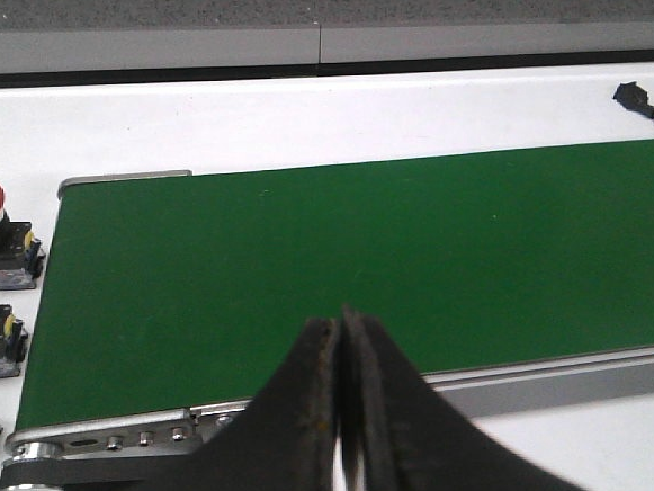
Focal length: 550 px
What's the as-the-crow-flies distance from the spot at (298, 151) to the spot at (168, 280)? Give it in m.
About 0.197 metres apart.
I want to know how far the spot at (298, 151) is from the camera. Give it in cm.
I'd say 46.2 centimetres.
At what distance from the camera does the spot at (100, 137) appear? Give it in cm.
Estimated at 46.1 centimetres.
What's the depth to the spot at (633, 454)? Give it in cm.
It's roughly 31.9 centimetres from the lens.
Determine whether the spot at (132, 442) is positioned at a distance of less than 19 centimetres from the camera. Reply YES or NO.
NO
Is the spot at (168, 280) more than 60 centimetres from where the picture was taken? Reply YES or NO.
NO
